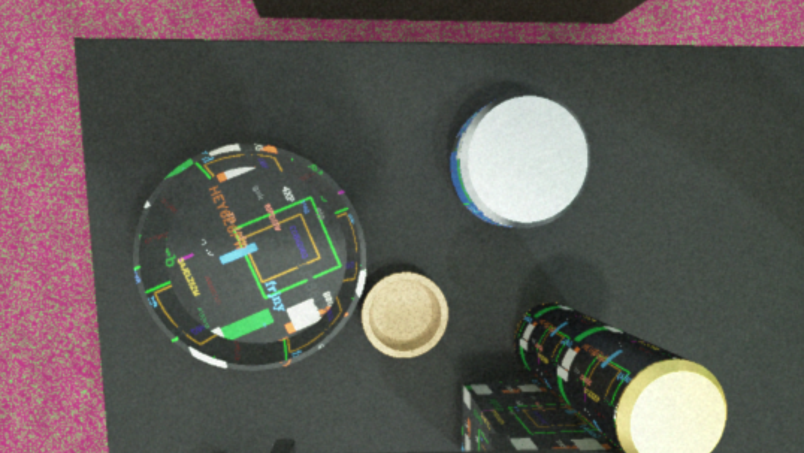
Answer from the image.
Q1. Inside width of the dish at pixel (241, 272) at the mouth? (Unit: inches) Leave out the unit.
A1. 5.3

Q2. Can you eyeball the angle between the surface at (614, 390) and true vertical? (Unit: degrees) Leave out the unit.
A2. 1

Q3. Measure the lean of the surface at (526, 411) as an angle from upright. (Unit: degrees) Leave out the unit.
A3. 0

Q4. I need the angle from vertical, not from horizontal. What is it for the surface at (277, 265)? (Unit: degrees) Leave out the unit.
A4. 90

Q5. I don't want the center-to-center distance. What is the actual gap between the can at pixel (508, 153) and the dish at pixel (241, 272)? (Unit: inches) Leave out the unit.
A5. 2.7

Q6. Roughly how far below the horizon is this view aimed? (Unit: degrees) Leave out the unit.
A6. 82

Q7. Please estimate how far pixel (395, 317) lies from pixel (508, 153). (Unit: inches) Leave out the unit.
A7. 5.2

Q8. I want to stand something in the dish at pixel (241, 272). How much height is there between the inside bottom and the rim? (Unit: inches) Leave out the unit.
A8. 0.7

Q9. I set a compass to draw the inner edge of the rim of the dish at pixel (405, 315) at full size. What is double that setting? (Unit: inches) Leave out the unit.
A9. 1.9

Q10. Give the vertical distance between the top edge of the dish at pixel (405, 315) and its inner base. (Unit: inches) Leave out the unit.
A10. 0.6

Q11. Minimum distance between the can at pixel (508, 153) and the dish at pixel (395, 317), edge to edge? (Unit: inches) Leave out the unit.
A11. 2.1

